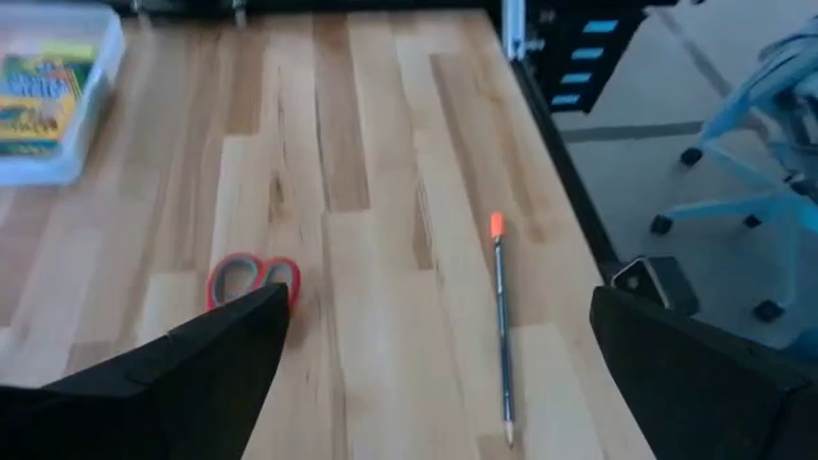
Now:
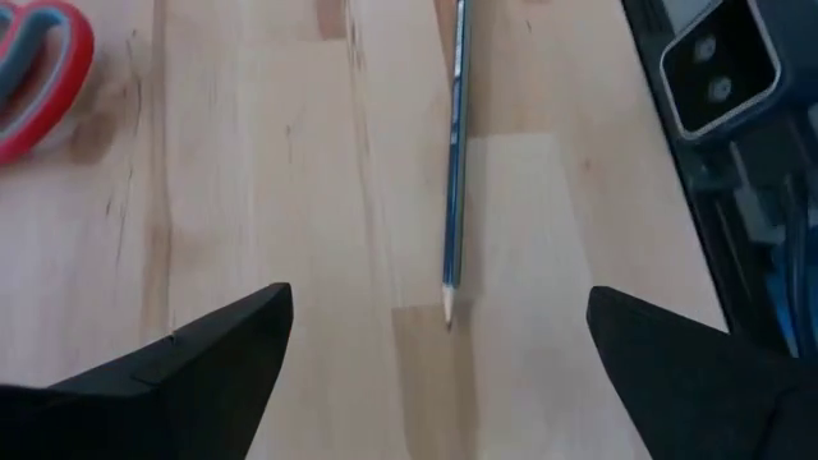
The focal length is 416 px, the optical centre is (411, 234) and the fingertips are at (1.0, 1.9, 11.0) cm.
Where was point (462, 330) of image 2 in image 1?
[519, 449]
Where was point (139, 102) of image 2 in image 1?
[320, 310]
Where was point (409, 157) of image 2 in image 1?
[477, 343]
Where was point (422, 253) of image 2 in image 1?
[490, 402]
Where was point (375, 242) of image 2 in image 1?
[462, 395]
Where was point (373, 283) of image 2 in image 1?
[464, 420]
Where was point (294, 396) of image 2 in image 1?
out of view
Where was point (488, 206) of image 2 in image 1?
[525, 371]
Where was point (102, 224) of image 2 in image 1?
[305, 388]
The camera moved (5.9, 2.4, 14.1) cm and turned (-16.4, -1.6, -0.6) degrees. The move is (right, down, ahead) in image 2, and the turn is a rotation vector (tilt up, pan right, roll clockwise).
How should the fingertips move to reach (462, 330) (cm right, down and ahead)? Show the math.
Same point in image 1: (519, 449)
Lens distortion: small
With the camera's turn undone = (519, 449) rotated by (16.4, 1.6, 0.6) degrees = (519, 316)
Shift in x = 519 - 462 = 57 px
Pixels from centre = 519 - 411 = 108 px
Depth = (focal length * move right - pixels from centre * move ahead) / shift = (416 * 5.9 - 108 * 14.1) / 57 = (2454.4 - 1522.8) / 57 = 931.6 / 57 = 16.3 cm
Right of the camera = (x - centre x) * depth / focal length = (462 - 411) * 16.3 / 416 = 2.0 cm
Down from the camera = (y - centre y) * depth / focal length = (330 - 234) * 16.3 / 416 = 3.8 cm
From the fingertips = (right, down, depth) - fingertips = (2.0, 3.8, 16.3) - (1.0, 1.9, 11.0) = (1.0, 1.9, 5.3) cm
Between the fingers? no
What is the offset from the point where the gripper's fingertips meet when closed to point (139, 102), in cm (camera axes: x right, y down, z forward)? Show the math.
Same point in image 1: (320, 310)
Lens distortion: small
With the camera's turn undone = (320, 310) rotated by (16.4, 1.6, 0.6) degrees = (333, 189)
Shift in x = 333 - 139 = 194 px
Pixels from centre = 333 - 411 = -78 px
Depth = (focal length * move right - pixels from centre * move ahead) / shift = (416 * 5.9 - (-78) * 14.1) / 194 = (2454.4 - (-1099.8)) / 194 = 3554.2 / 194 = 18.3 cm
Right of the camera: about -12.1 cm
Down from the camera: about -5.9 cm
From the fingertips = (right, down, depth) - fingertips = (-12.1, -5.9, 18.3) - (1.0, 1.9, 11.0) = (-13.1, -7.8, 7.3) cm
Between the fingers? no
